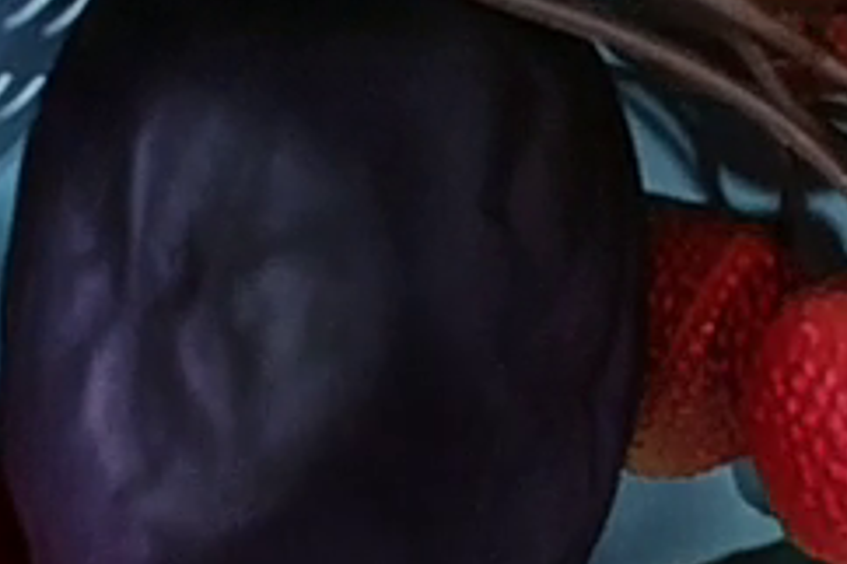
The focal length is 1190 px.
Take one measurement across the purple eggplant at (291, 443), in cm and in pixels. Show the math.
Actual span ≈ 6.4 cm
Opposite edges: (2, 399), (615, 493)
Span in pixels = √((615 - 2)² + (493 - 399)²) = 620 px
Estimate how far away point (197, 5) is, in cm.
11.2
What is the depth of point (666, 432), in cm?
14.7
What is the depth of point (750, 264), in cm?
14.4
